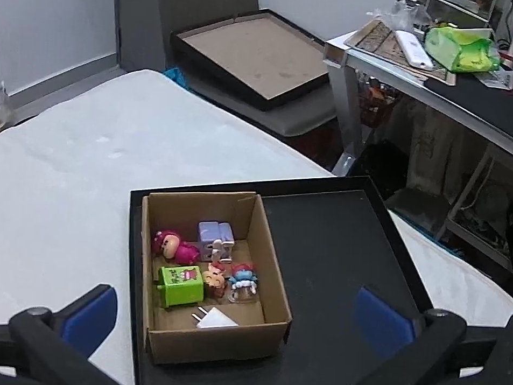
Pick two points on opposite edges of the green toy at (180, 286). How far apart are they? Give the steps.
Real span ≈ 4.4 cm
Edge pixels: (177, 267), (183, 304)
Span in pixels = √((183 − 177)² + (304 − 267)²) = 37 px
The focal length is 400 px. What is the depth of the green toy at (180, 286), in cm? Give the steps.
Distance = focal length × real span / span in pixels = 400 × 4.4 / 37 = 47.6 cm
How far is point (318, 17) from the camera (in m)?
1.055
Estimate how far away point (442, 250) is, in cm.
57.4
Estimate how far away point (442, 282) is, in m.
0.533
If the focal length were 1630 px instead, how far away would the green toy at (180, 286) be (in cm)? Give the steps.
Distance = focal length × real span / span in pixels = 1630 × 4.4 / 37 = 193.8 cm
